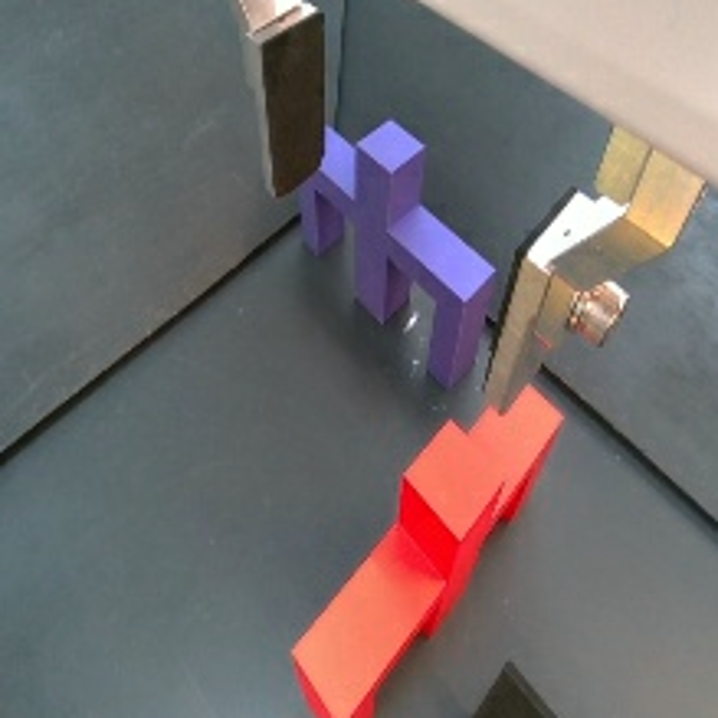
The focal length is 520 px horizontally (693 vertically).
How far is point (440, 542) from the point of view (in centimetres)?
21.1

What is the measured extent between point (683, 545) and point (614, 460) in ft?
0.17

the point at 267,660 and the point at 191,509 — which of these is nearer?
the point at 267,660

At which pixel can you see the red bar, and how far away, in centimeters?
(424,565), 22.7 centimeters

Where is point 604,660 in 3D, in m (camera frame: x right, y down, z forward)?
(0.132, 0.121, 0.272)

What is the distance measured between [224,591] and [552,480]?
0.670 feet

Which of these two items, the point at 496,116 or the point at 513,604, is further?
the point at 496,116

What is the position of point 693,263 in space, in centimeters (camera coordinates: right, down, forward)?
(20.4, -4.4, 31.1)

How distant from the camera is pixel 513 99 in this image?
0.37 meters

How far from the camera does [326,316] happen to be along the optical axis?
0.38 metres

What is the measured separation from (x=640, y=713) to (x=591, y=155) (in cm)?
25.1

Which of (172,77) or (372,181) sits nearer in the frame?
(372,181)

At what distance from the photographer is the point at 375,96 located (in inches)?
16.87

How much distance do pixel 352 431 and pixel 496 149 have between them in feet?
0.61

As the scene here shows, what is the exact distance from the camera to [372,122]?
43.4cm

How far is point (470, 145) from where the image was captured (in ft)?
1.25

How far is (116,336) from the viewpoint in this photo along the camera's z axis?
34.8cm

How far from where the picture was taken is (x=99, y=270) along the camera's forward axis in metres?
0.34
